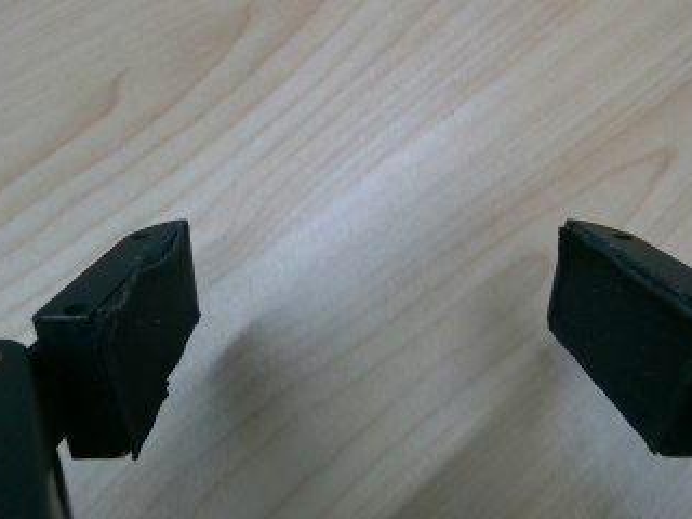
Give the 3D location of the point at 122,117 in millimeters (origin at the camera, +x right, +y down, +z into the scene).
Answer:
(-69, -44, 143)

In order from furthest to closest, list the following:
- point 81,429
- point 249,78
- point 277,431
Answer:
point 249,78 → point 277,431 → point 81,429

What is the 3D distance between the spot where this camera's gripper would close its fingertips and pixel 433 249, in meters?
0.016

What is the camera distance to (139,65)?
15.2 cm

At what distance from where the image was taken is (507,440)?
100mm

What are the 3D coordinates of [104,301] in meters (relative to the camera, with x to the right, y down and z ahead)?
(-0.035, 0.006, 0.067)

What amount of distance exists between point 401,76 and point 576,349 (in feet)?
0.314

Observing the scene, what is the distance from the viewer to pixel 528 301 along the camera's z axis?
0.112 m

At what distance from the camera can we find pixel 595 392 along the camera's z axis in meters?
0.102

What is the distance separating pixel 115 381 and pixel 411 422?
0.203 feet

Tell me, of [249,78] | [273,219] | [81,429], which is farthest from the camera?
[249,78]

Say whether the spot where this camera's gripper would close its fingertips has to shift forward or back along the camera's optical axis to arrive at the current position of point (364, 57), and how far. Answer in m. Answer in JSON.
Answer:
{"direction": "forward", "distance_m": 0.037}

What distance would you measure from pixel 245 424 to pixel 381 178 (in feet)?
0.235

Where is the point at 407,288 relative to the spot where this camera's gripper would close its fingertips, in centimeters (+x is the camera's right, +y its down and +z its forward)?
(0.6, 0.5, 0.4)

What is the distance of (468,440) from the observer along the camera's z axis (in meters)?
0.100

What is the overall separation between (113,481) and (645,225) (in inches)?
5.49

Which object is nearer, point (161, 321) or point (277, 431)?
point (161, 321)

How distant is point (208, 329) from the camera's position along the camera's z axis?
0.373 ft

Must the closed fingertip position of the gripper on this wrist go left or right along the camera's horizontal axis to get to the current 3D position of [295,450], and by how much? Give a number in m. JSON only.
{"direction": "left", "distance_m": 0.020}

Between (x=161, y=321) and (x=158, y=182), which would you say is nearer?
(x=161, y=321)

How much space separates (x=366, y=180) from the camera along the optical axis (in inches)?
5.08

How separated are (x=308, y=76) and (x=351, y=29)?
2.4 centimetres

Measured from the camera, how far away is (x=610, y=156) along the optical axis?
0.128m

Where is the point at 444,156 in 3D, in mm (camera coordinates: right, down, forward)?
(27, -29, 131)

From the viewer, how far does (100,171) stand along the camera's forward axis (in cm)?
13.5

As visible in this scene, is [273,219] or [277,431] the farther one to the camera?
[273,219]
